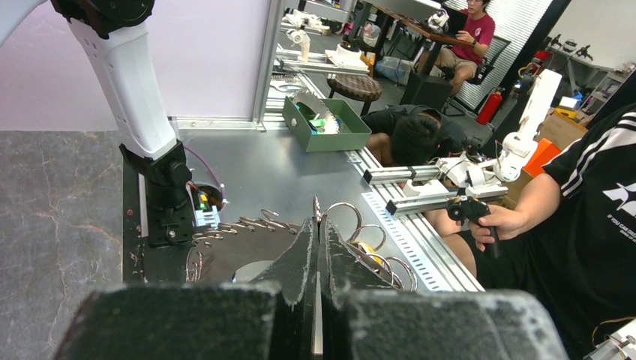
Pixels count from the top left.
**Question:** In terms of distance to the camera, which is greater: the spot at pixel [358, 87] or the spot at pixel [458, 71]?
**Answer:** The spot at pixel [458, 71]

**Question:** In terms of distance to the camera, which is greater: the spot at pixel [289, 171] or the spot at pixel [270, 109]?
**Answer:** The spot at pixel [270, 109]

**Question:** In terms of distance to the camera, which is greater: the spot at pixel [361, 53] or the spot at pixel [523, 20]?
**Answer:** The spot at pixel [523, 20]

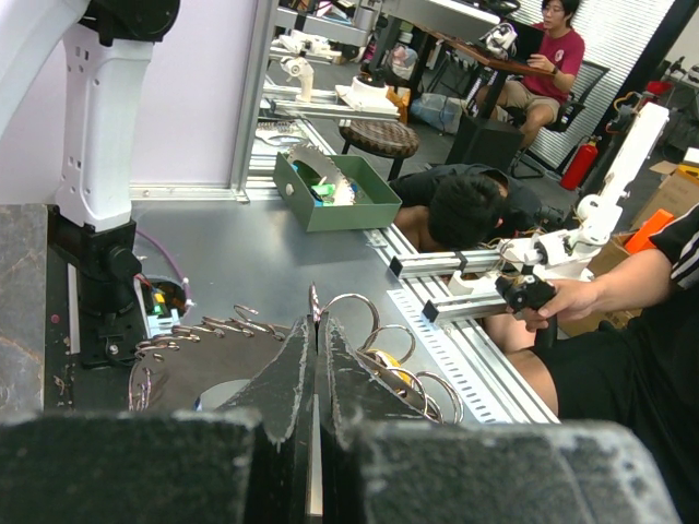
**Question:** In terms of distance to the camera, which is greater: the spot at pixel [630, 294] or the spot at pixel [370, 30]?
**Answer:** The spot at pixel [370, 30]

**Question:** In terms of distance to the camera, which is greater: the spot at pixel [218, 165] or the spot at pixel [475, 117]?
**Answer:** The spot at pixel [475, 117]

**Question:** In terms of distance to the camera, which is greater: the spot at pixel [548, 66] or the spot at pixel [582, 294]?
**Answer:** The spot at pixel [548, 66]

